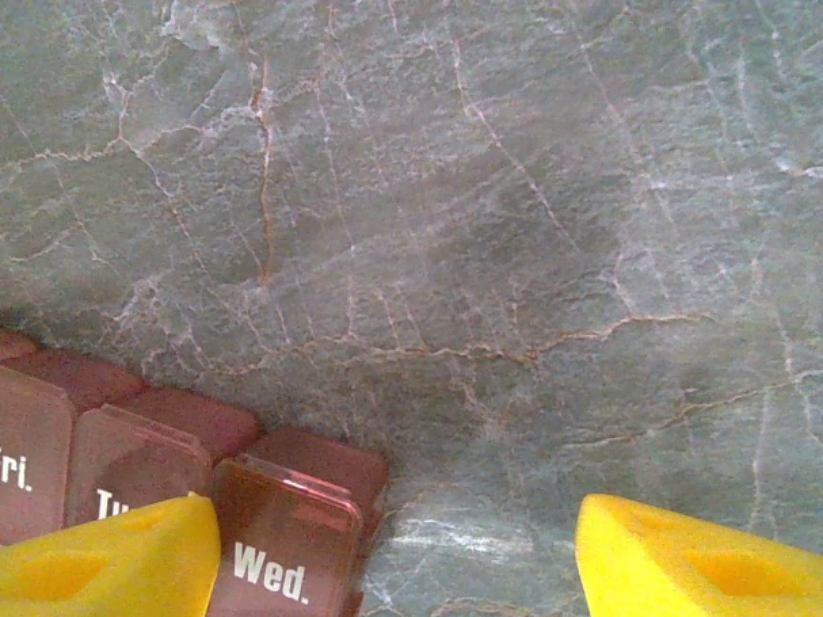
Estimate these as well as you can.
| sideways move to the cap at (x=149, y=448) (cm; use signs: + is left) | 4.4 |
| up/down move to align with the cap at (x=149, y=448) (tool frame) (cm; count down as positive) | -1.1 |
